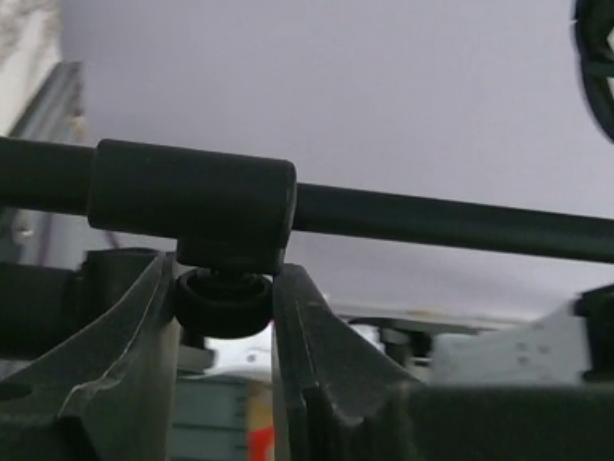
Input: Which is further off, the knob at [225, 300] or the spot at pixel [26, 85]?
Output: That's the spot at pixel [26, 85].
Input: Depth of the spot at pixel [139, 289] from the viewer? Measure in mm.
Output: About 118 mm from the camera.
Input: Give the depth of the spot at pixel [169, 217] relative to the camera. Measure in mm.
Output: About 119 mm from the camera.
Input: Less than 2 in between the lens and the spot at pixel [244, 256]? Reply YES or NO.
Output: NO.
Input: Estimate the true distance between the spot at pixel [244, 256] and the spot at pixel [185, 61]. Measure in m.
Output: Estimated: 0.537 m.
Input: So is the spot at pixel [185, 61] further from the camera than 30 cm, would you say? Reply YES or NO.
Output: YES.
